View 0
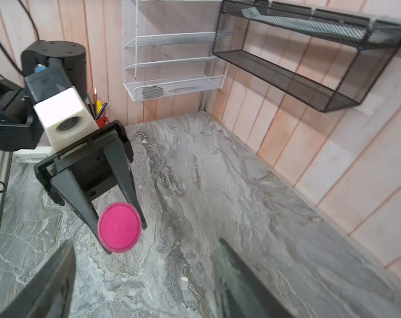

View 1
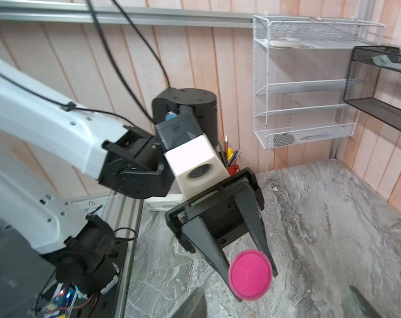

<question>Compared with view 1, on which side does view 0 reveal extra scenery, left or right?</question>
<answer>Right</answer>
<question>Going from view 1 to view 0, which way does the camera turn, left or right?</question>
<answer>Right</answer>
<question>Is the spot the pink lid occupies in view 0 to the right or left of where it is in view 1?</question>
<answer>Left</answer>
